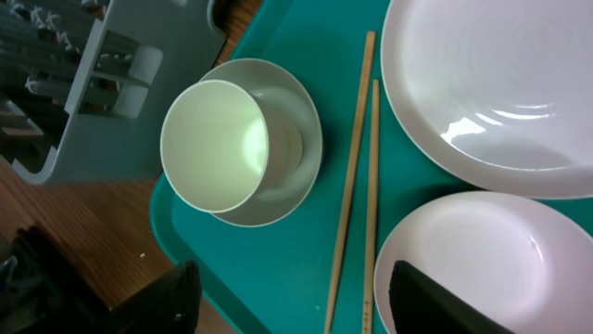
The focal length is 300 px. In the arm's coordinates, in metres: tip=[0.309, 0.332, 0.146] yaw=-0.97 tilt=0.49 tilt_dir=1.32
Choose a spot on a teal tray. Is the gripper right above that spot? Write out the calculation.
Teal tray: pixel (264, 264)
Spot straight below the gripper: (358, 199)
Gap right in the picture ≈ -0.083 m
Gap up in the picture ≈ -0.064 m
Picture right, in the arm's axes = (cos(yaw), sin(yaw)) = (cos(-0.97), sin(-0.97)) = (0.565, -0.825)
Picture up, in the arm's axes = (-sin(yaw), cos(yaw)) = (0.825, 0.565)
Move = gap right × picture right + gap up × picture up = -0.083 × (0.565, -0.825) + (-0.064) × (0.825, 0.565) = (-0.100, 0.032) m
Target = tip + move = (0.309, 0.332) + (-0.100, 0.032) = (0.209, 0.364) m
Distance to move = √((-0.100)² + 0.032²) = 0.105 m
Lined up (within 0.02 m)? 0.105 ≥ 0.02, so no
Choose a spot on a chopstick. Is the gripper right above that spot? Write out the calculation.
Chopstick: pixel (372, 35)
Spot straight below the gripper: (358, 199)
Gap right in the picture ≈ 0.008 m
Gap up in the picture ≈ 0.123 m
Picture right, in the arm's axes = (cos(yaw), sin(yaw)) = (cos(-0.97), sin(-0.97)) = (0.565, -0.825)
Picture up, in the arm's axes = (-sin(yaw), cos(yaw)) = (0.825, 0.565)
Move = gap right × picture right + gap up × picture up = 0.008 × (0.565, -0.825) + 0.123 × (0.825, 0.565) = (0.106, 0.063) m
Target = tip + move = (0.309, 0.332) + (0.106, 0.063) = (0.415, 0.395) m
Distance to move = √(0.106² + 0.063²) = 0.123 m
Lined up (within 0.02 m)? 0.123 ≥ 0.02, so no
